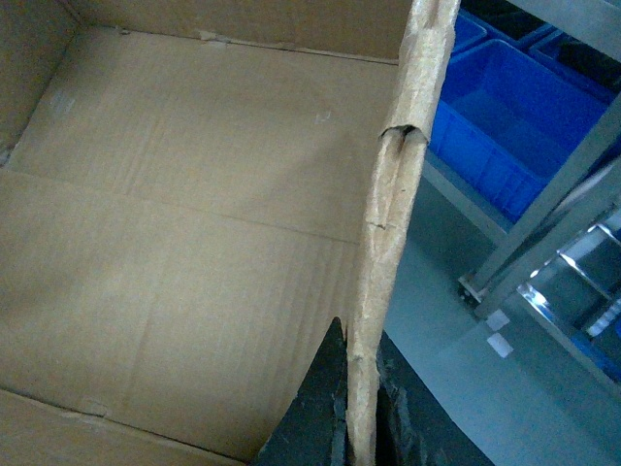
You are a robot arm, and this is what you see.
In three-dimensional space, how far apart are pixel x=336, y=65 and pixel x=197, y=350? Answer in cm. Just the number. 23.1
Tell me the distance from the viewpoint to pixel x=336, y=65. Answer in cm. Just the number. 30.1
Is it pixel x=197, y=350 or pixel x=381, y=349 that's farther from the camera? pixel x=197, y=350
